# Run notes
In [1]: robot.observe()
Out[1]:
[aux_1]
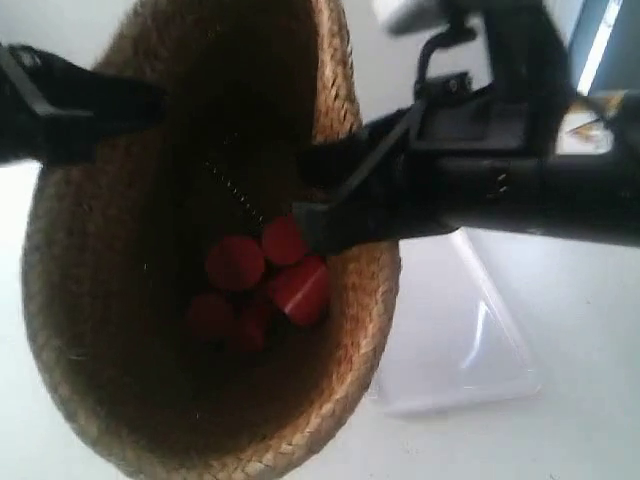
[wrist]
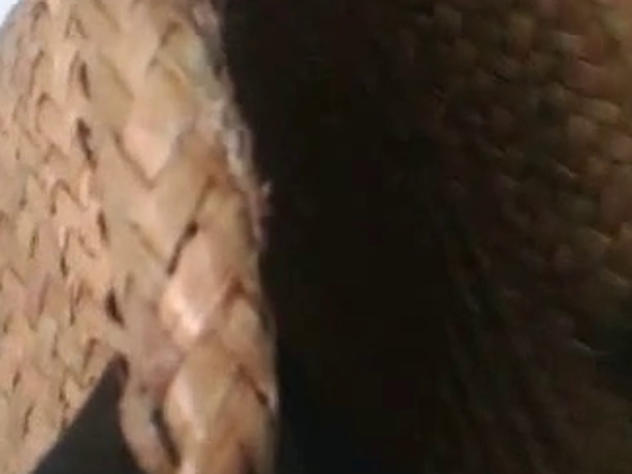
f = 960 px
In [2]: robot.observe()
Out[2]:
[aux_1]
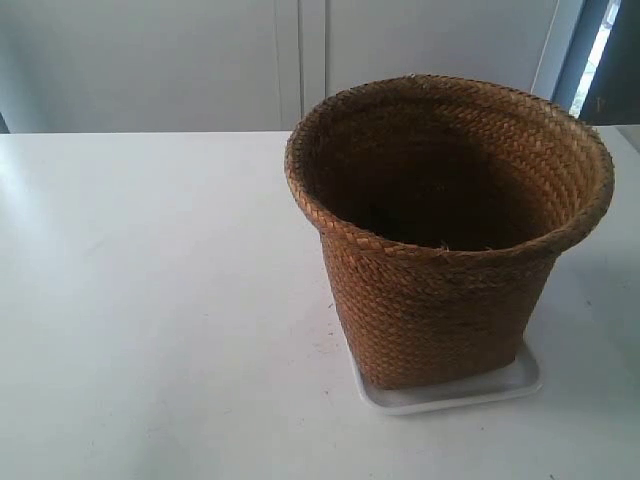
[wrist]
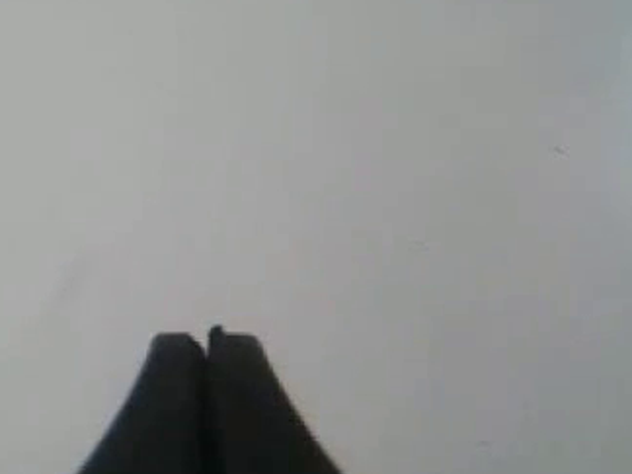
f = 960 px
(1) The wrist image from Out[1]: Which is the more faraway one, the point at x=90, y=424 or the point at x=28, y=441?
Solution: My answer is the point at x=28, y=441.
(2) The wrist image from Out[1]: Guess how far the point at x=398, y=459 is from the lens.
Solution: 0.201 meters, roughly.
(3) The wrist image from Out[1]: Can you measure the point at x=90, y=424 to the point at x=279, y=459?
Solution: The distance is about 0.019 meters.
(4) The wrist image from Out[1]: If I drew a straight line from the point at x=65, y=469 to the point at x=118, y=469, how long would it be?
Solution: Somewhere around 0.005 meters.
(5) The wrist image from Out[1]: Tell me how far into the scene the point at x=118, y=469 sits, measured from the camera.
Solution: I'd estimate 0.085 meters.
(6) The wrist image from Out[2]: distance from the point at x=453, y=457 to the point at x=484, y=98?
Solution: Somewhere around 0.246 meters.
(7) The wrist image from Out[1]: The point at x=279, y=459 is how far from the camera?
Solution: About 0.088 meters.
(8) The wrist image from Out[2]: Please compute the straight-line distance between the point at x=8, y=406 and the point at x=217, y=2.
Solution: 0.335 meters
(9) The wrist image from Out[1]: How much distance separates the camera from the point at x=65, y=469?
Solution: Estimated at 0.085 meters.
